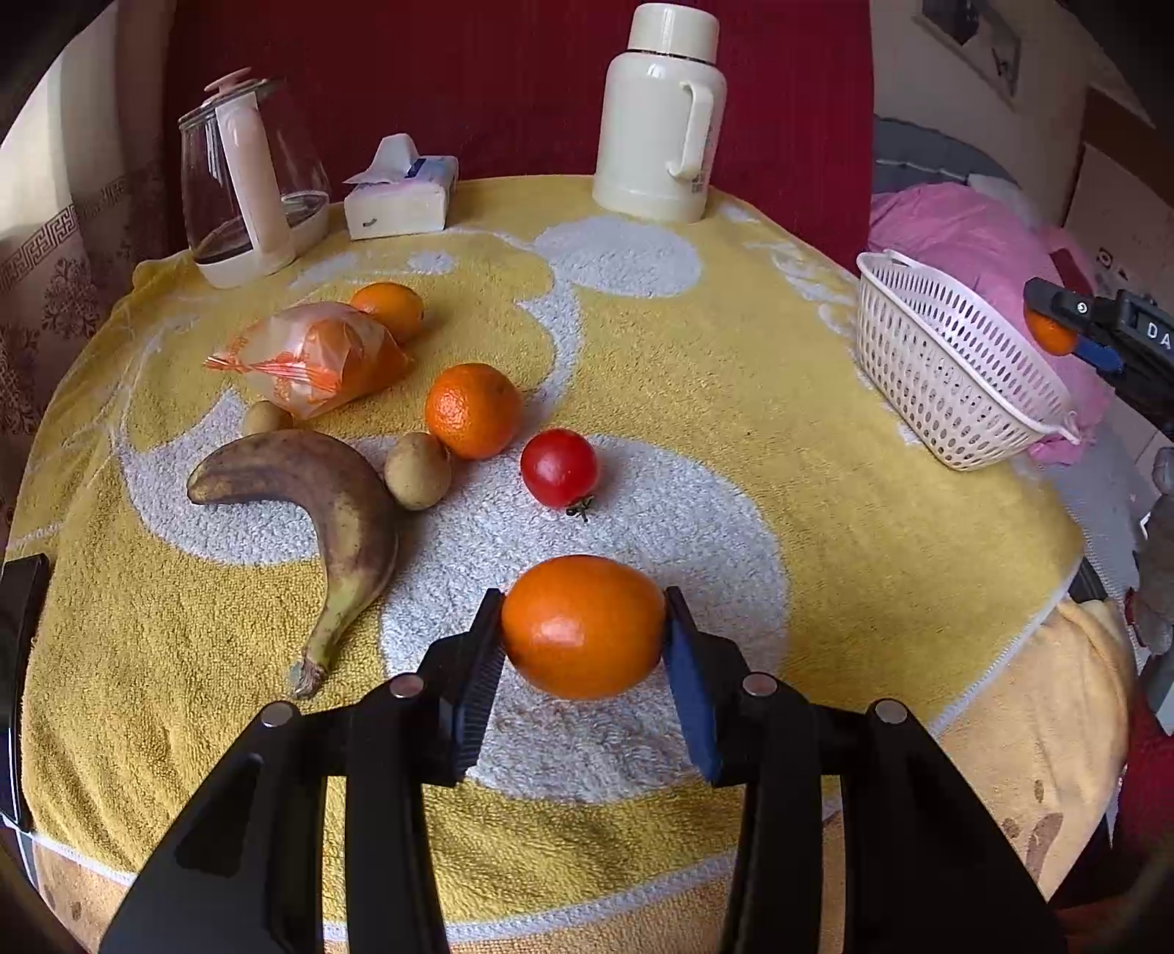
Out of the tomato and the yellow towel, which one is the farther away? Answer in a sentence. Between the tomato and the yellow towel, the more distant from the lens is the yellow towel.
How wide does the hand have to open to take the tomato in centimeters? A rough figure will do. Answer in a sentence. From the image, the width of the tomato is estimated at 3 cm.
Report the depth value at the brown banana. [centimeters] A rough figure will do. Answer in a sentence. The brown banana has a depth from the camera of 14 cm.
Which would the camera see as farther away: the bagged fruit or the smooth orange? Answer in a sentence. Of the pair the bagged fruit and the smooth orange, the one farther out is the bagged fruit.
